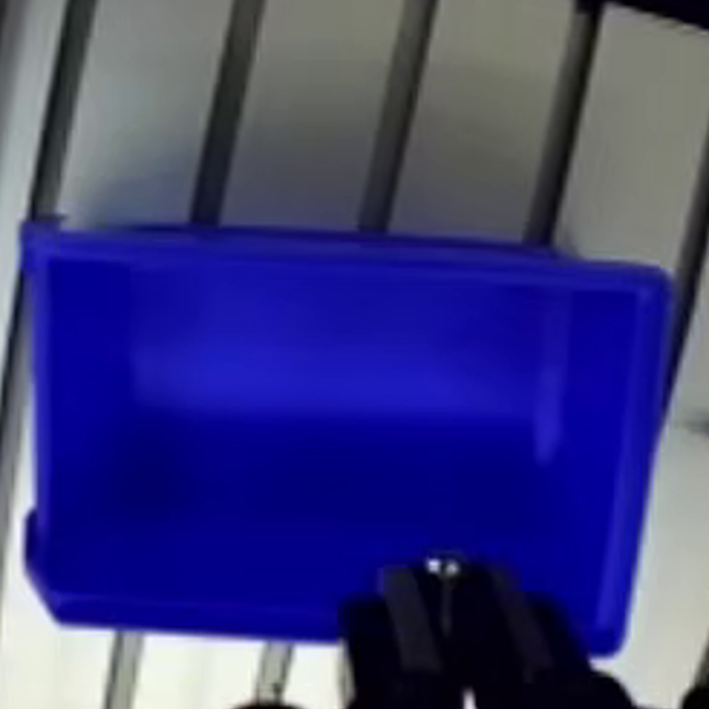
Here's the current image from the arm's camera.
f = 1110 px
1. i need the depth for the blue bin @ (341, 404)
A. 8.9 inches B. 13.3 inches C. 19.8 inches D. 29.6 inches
B
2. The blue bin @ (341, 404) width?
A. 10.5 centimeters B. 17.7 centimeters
A
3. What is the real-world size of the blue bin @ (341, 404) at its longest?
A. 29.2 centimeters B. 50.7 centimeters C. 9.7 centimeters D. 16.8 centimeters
D
